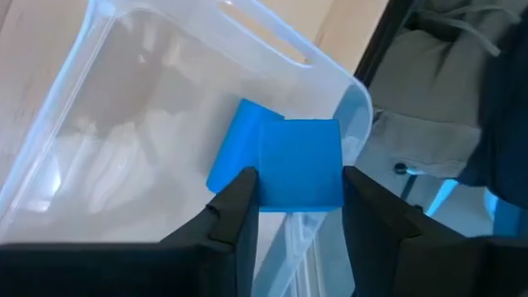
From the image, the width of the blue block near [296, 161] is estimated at twenty-eight millimetres.
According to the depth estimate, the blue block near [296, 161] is one hundred six millimetres from the camera.
